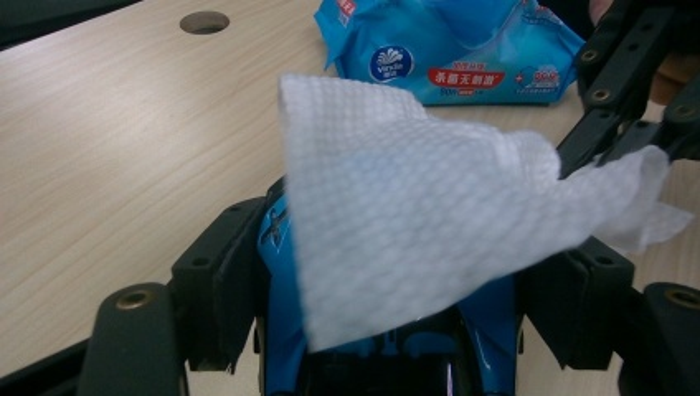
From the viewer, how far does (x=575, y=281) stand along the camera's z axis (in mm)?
67

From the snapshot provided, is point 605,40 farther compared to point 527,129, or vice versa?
point 527,129

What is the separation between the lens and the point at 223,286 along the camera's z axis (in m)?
0.067

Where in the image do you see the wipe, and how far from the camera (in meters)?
(397, 223), 0.077 meters

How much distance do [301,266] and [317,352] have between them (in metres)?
0.018

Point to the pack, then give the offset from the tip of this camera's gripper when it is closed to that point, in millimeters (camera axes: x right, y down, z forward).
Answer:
(449, 50), offset (66, -121, 159)

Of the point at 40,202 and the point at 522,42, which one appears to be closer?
the point at 40,202

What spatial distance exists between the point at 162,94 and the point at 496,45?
269 mm

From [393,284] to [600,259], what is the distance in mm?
39

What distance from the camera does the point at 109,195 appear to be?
0.229 meters

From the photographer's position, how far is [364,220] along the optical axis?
0.078m

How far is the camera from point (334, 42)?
29.0 cm

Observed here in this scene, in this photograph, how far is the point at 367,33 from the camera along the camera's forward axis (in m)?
0.271

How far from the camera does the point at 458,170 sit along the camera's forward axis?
93mm

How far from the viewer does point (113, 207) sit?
0.735 ft

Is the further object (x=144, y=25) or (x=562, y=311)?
(x=144, y=25)

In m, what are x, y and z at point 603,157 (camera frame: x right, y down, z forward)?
(0.084, -0.014, 0.118)

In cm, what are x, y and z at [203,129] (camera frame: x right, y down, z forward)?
(-11.1, -5.2, 27.1)

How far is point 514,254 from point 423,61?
239 millimetres
